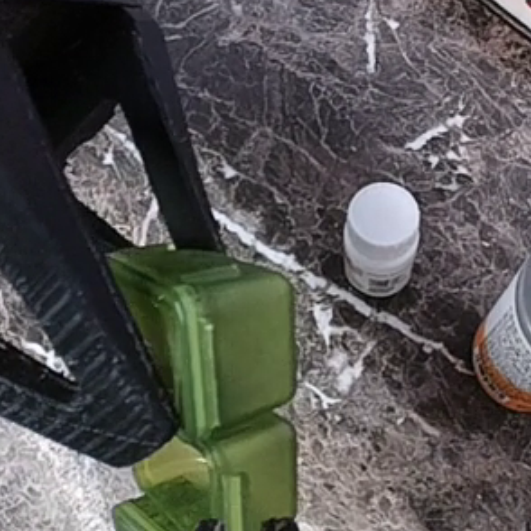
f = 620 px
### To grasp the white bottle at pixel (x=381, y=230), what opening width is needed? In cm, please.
About 3.0 centimeters

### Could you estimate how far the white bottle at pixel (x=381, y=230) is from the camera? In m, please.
About 0.240 meters

